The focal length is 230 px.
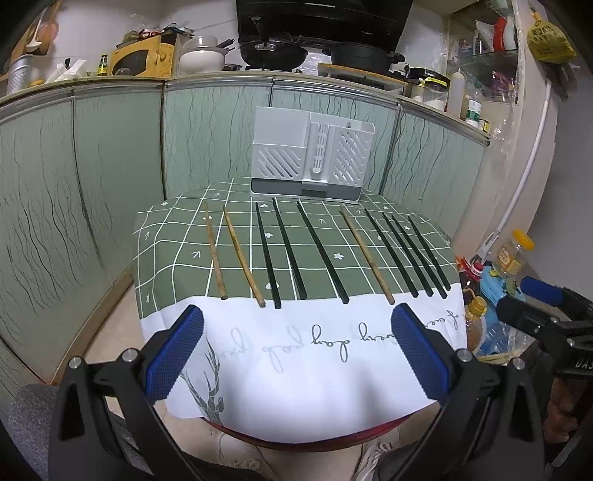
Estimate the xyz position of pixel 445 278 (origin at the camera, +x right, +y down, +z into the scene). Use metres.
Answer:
(0.238, 0.052, 0.304)

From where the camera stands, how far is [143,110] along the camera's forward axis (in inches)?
22.73

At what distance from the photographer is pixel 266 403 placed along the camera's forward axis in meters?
0.147

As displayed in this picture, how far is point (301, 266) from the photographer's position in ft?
0.944

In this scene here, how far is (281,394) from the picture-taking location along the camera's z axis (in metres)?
0.153

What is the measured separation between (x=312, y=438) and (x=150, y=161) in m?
0.972

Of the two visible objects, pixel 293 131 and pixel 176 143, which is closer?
pixel 293 131

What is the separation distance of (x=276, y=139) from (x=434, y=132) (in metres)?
0.633

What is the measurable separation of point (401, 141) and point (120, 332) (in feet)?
3.907

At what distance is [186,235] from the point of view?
0.305 m

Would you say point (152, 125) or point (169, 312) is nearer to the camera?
point (169, 312)

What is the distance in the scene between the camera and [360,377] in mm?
166

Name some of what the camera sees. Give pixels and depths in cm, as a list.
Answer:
- holder (310, 159): 43.1 cm

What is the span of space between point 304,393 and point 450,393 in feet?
0.439

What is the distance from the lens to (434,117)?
62.1 cm

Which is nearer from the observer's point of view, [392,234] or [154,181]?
[392,234]

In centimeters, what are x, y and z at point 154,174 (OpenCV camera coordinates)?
(-58.7, -29.5, 77.9)

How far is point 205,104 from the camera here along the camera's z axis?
0.678 metres
